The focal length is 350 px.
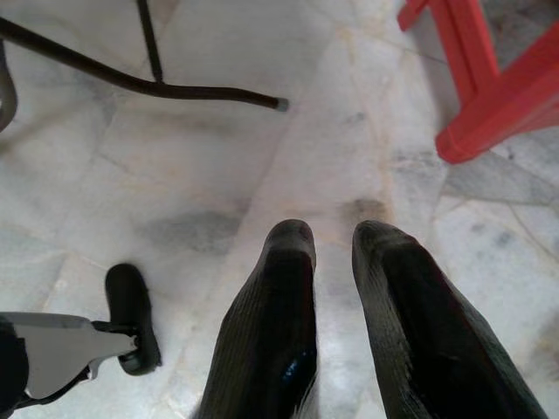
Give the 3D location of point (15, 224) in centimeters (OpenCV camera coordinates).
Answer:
(-51.0, 3.5, 67.2)

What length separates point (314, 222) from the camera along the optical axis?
2.190 feet

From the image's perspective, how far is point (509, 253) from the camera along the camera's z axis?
0.67 meters

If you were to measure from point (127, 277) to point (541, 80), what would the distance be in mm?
691

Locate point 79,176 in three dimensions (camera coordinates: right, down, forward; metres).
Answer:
(-0.393, -0.057, 0.685)

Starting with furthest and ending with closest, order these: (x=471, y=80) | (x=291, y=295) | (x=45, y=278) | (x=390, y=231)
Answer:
(x=45, y=278) > (x=471, y=80) > (x=390, y=231) > (x=291, y=295)

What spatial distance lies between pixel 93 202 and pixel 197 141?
23.0 cm

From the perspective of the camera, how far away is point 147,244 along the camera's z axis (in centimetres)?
66.0

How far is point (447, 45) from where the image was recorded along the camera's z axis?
608 millimetres

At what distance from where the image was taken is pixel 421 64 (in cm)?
71.8

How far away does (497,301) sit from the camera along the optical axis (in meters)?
0.66

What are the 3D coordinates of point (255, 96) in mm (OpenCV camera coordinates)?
(-47, -198, 637)

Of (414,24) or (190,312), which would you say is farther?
(414,24)

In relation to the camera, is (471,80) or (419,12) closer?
(471,80)

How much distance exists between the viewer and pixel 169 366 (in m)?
0.63

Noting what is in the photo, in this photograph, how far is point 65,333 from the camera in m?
0.39

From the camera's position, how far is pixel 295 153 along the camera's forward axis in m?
0.69

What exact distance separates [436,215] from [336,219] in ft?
0.63

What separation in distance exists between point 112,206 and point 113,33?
0.38 metres

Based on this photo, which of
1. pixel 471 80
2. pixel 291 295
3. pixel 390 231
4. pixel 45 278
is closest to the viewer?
pixel 291 295

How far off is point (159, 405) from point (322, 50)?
74.3cm

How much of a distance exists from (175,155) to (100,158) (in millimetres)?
151

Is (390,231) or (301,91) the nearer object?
(390,231)
